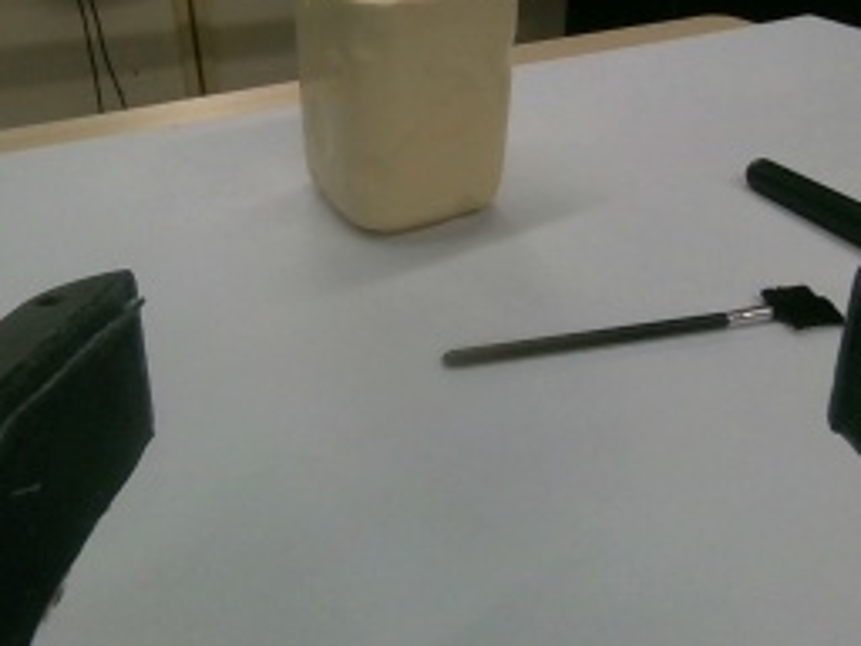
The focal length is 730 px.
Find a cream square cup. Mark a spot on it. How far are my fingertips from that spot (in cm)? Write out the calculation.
Where the fingertips would meet: pixel (480, 297), depth ≈ 11.4 cm
Cream square cup: pixel (405, 18), depth ≈ 28.2 cm
Forward = object depth - fingertip depth = 28.2 - 11.4 = 16.8 cm
Right of the fingertips ≈ -1.5 cm
Down from the fingertips ≈ -9.7 cm
Total distance = sqrt(forward^2 + right^2 + down^2) = sqrt(16.8^2 + (-1.5)^2 + (-9.7)^2) = 19.5 cm
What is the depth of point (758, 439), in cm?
23.7
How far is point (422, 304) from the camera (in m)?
0.296
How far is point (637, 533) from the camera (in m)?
0.206
